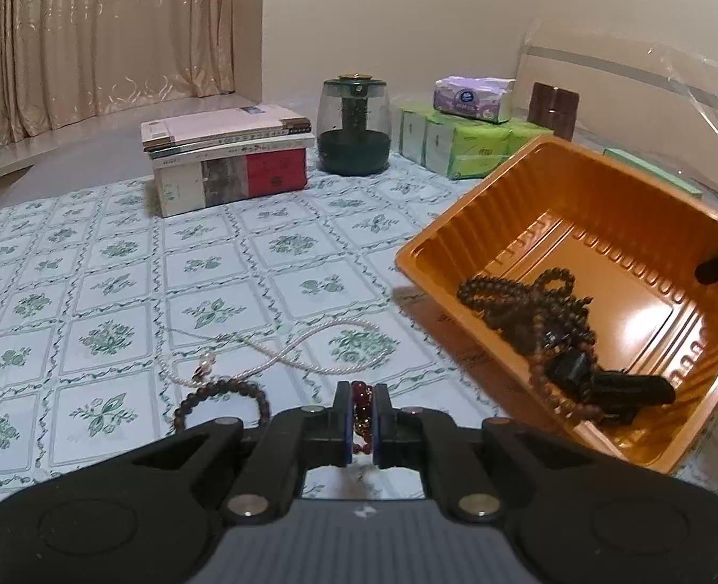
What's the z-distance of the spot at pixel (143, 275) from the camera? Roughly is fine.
354 mm.
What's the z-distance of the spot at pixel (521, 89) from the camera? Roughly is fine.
1600 mm.
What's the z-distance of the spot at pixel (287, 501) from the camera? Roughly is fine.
62 mm.
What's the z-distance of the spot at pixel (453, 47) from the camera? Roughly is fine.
1418 mm.
